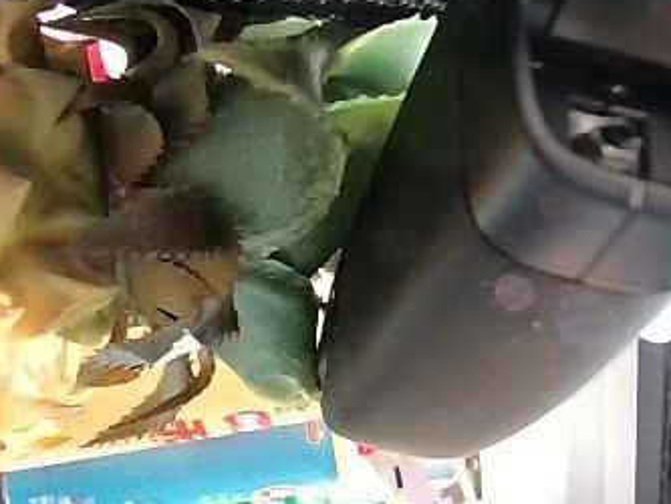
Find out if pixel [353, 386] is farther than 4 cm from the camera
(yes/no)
yes
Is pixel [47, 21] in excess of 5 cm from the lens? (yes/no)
yes
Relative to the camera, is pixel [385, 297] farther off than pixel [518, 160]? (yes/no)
yes
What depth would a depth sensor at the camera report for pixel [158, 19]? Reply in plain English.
Close to 7.7 cm.
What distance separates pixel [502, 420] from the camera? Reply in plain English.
The depth is 8.3 cm.
